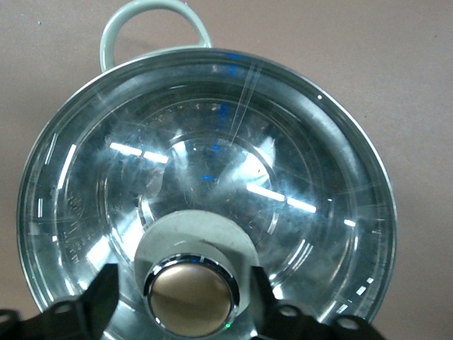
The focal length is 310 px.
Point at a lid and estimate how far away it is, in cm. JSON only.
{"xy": [177, 132], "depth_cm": 22.0}
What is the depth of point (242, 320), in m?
0.19
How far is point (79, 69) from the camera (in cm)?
31.2
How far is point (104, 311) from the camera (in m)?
0.13
